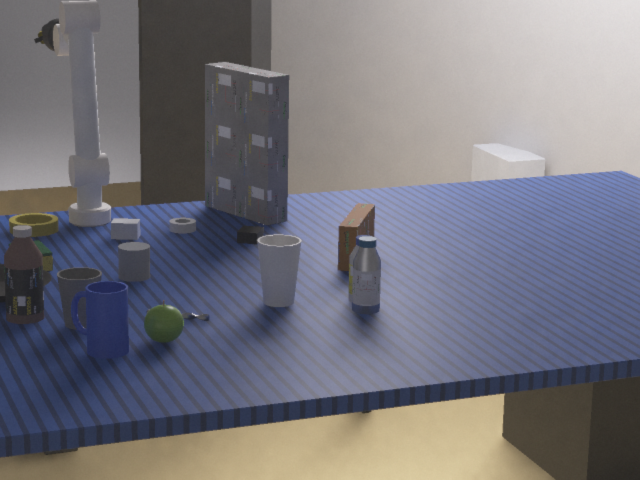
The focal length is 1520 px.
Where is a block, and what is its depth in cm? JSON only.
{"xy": [125, 229], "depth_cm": 305.0}
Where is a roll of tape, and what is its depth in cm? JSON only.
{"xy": [182, 225], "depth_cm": 310.4}
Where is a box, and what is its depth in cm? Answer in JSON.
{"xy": [246, 142], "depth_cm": 318.5}
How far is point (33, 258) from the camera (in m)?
2.517
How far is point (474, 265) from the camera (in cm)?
292.2
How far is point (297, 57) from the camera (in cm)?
714.9
